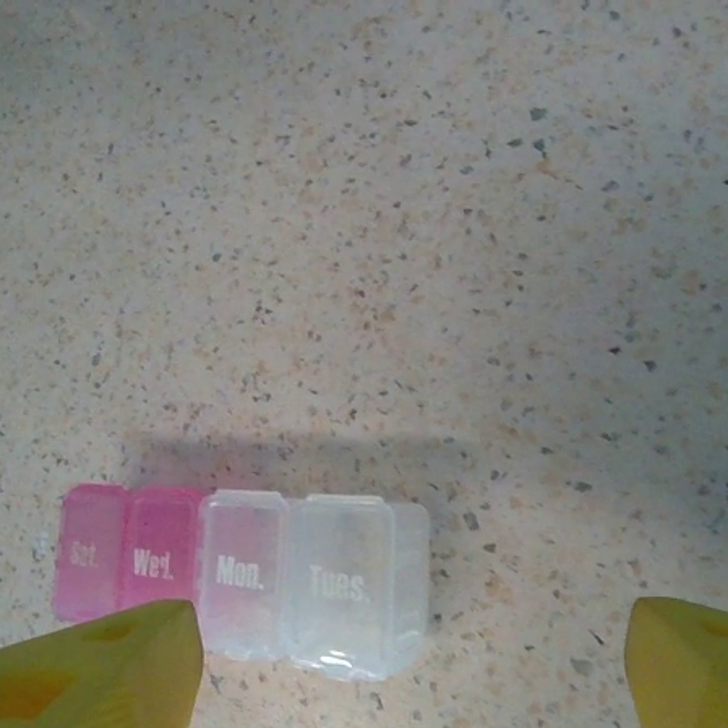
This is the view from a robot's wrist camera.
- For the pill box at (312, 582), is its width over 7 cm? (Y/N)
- N.
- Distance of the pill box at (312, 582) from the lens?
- ~15 cm.
